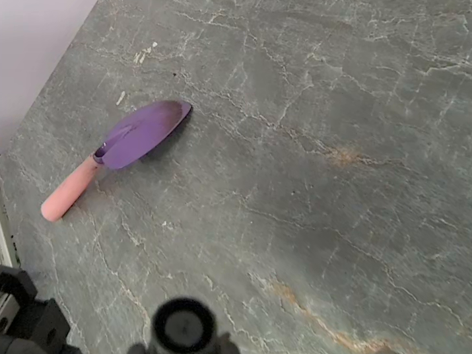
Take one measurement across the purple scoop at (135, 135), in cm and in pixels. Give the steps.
True size ≈ 9.5 cm
Edges: (101, 164), (177, 101)
Size in pixels = √((177 - 101)² + (164 - 101)²) = 99 px
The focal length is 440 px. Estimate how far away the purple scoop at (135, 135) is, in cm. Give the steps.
Depth = focal length × true size / size in pixels = 440 × 9.5 / 99 = 42.2 cm
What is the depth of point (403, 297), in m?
0.264
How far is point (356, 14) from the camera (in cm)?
34.2
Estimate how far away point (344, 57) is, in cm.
33.8
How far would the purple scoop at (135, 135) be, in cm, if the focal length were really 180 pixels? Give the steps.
Depth = focal length × true size / size in pixels = 180 × 9.5 / 99 = 17.3 cm
